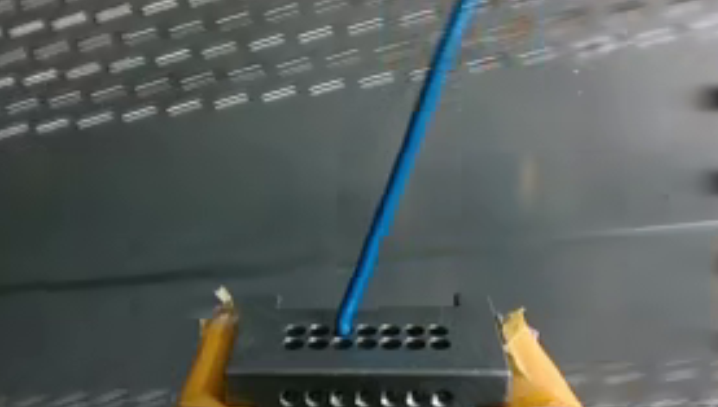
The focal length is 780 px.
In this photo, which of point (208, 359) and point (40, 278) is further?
point (40, 278)

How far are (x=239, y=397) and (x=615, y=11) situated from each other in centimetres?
21.9

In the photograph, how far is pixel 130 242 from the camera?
0.328m

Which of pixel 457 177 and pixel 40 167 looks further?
pixel 40 167

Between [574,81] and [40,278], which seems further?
[40,278]

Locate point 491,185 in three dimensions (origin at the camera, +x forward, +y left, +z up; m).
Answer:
(0.296, -0.050, 0.007)

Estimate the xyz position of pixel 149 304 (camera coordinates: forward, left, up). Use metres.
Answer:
(0.332, 0.090, -0.043)

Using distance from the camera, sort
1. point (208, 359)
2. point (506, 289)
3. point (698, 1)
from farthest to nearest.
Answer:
point (506, 289)
point (698, 1)
point (208, 359)

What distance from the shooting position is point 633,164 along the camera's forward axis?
0.285m

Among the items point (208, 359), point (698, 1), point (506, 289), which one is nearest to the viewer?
point (208, 359)

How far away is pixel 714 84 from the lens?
0.904ft

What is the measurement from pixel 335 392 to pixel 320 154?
201 millimetres

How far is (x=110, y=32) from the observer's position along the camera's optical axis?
0.314m

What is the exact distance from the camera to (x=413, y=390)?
110mm

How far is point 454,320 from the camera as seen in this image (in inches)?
4.81

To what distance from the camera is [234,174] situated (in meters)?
0.314

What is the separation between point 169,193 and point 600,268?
17.3 centimetres

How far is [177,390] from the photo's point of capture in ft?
1.103

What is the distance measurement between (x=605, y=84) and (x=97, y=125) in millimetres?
200

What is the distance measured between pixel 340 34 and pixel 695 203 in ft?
0.471

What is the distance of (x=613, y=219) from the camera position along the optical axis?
0.948ft

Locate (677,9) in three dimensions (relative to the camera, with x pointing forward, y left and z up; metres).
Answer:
(0.274, -0.110, 0.067)

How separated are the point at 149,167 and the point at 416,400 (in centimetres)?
23.4
